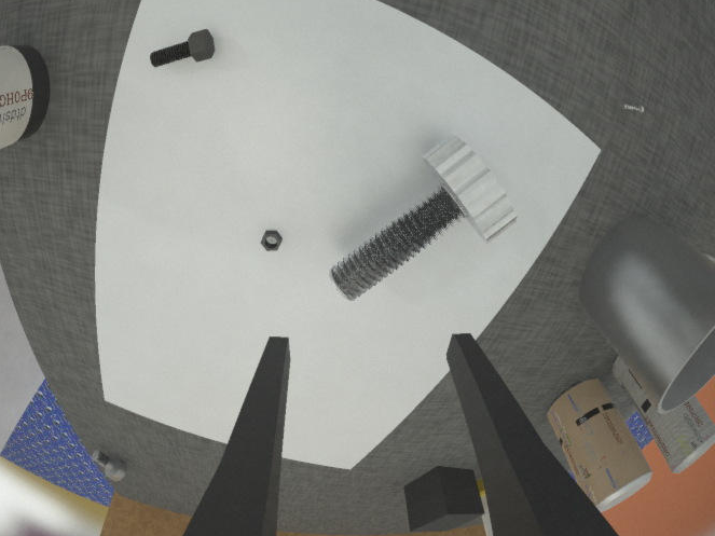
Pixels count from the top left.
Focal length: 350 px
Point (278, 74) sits 0.121 m from the gripper's fingertips.
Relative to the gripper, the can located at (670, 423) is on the right.
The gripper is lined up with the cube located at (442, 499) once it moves 0.104 m right and 0.273 m down.
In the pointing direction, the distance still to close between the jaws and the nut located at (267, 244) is 0.075 m.
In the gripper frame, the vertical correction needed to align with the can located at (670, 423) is 0.110 m down.
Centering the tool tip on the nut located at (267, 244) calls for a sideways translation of 0.046 m left.
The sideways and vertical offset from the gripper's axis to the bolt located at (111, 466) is 0.277 m left and 0.290 m down.
